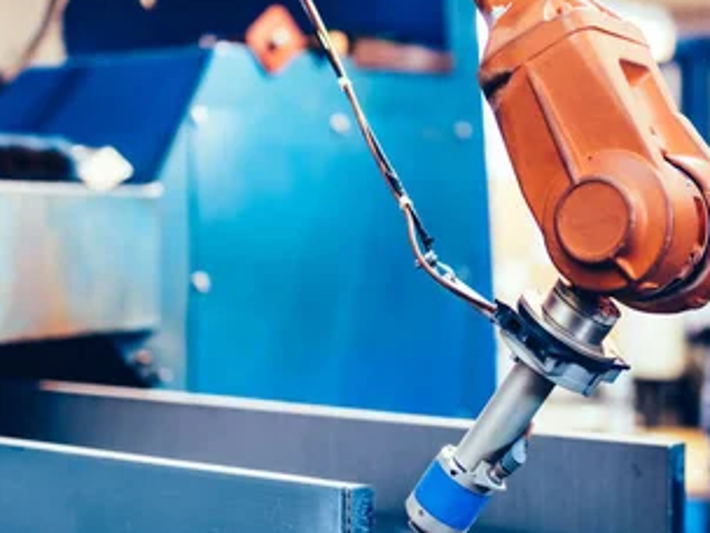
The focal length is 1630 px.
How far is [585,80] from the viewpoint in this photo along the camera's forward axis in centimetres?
106

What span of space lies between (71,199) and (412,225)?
68 cm

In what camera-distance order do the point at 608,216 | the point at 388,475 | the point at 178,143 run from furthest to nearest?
the point at 178,143 → the point at 388,475 → the point at 608,216

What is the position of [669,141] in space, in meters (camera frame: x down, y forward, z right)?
(-0.08, 1.06, 0.20)

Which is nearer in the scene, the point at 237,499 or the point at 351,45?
the point at 237,499

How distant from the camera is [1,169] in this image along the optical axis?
1.97 metres

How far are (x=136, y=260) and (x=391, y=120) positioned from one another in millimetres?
568

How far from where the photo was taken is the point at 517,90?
1.10 m

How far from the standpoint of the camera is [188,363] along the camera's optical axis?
199 cm

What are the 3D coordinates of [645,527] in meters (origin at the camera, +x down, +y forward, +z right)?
(0.21, 1.34, 0.24)

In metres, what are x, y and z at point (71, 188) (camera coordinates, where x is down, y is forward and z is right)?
(-0.08, 1.77, -0.31)

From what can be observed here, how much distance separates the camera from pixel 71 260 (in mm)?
1757

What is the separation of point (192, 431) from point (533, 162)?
71 cm

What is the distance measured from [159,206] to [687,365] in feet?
10.7

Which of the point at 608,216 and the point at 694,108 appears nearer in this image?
the point at 608,216

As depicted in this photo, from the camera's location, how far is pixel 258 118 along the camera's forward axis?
2.14 metres

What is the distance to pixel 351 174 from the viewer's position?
7.39 ft

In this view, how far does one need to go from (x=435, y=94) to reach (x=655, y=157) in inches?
52.9

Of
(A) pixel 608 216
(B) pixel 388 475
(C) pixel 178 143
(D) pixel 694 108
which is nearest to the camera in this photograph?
(A) pixel 608 216

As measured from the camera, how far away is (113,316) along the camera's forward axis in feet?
5.97

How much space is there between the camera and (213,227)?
205cm

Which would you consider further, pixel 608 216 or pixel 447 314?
pixel 447 314

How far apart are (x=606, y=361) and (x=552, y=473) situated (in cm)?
36
